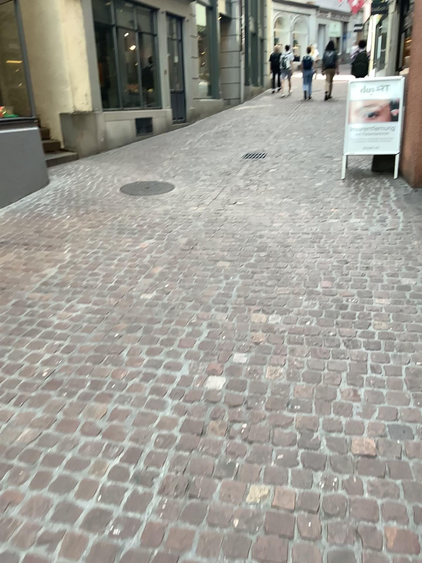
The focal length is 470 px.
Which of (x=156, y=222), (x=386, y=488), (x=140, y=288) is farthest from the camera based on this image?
(x=156, y=222)

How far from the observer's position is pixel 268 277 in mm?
3438

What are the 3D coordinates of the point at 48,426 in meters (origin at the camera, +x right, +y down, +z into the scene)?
(-0.74, 0.69, 2.14)

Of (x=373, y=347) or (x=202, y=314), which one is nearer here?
(x=373, y=347)

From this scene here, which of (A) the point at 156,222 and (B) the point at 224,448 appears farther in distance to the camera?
(A) the point at 156,222

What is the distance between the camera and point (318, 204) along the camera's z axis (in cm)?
495

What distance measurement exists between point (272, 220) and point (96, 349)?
98.3 inches

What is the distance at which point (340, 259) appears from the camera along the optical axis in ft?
11.9

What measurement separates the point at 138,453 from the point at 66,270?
2.16m

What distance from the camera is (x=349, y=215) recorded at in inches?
179

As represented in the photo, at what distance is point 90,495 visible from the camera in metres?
1.77

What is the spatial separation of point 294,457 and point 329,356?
746mm

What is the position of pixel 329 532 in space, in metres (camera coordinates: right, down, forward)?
(0.40, 0.86, 1.58)

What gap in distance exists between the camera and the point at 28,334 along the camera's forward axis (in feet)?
9.54

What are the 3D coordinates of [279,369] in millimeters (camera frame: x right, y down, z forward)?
(357, 487, 2424)

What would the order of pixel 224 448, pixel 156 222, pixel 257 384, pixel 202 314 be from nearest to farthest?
pixel 224 448
pixel 257 384
pixel 202 314
pixel 156 222

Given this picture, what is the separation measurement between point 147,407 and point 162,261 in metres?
1.76

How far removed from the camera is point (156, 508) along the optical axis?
1.70m

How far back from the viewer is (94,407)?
2248 millimetres

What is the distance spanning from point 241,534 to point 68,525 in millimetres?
614

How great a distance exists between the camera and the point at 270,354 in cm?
256

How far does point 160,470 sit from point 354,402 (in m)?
0.92
